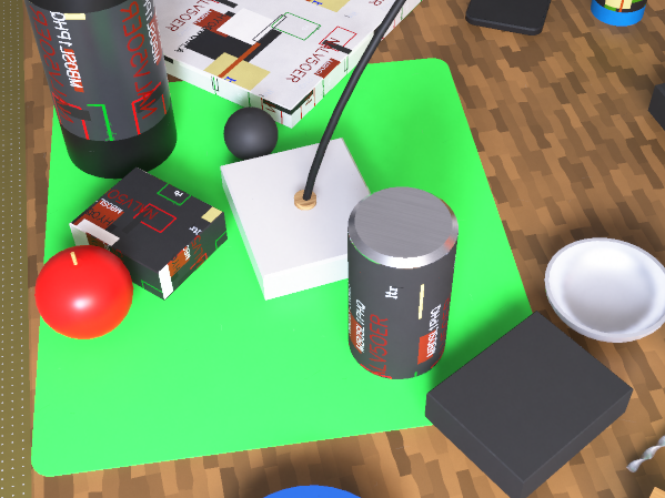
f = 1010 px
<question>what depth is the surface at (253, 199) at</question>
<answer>74.8cm</answer>
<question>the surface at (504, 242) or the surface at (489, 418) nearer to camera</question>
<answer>The surface at (489, 418)</answer>
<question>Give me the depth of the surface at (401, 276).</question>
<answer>58.8cm</answer>
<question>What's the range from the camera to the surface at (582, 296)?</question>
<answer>71.3cm</answer>
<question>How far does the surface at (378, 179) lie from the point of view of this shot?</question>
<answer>79.8cm</answer>
